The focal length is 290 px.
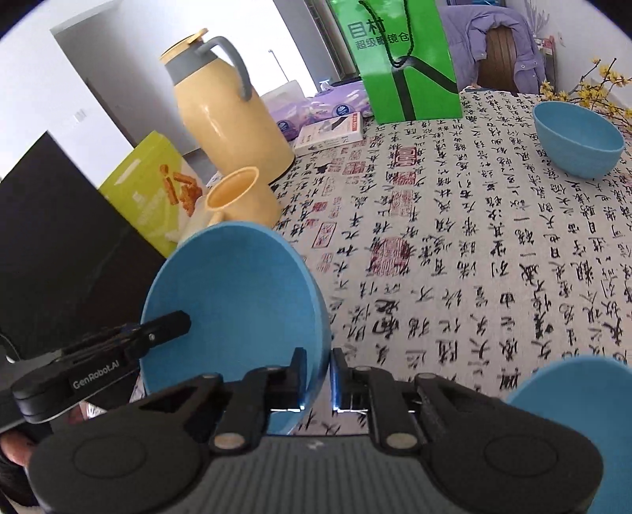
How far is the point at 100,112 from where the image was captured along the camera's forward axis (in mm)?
1678

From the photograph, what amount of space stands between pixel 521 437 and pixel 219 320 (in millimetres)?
188

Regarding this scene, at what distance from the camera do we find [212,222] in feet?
1.20

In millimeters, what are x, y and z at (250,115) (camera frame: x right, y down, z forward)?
(-109, -278, 414)

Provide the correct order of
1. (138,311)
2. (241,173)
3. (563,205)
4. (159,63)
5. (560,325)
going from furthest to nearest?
(159,63), (241,173), (138,311), (563,205), (560,325)

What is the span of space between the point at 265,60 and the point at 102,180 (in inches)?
70.85

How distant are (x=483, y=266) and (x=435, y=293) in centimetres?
5.9

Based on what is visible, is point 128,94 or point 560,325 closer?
point 560,325

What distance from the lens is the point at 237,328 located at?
0.20 metres

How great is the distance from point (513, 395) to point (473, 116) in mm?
489

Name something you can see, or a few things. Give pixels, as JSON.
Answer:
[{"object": "black panel", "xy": [59, 245]}, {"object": "smaller blue bowl", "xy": [578, 138]}]

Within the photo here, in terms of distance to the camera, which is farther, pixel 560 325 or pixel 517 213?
pixel 517 213

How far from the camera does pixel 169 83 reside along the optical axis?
2.40m

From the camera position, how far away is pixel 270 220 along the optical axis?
40.9 centimetres

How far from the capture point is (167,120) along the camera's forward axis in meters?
2.88

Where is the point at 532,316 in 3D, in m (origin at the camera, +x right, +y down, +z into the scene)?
(0.192, 0.027, 0.210)

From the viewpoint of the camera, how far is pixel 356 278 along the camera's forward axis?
0.31 metres

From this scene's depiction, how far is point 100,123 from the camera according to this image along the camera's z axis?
5.623 ft
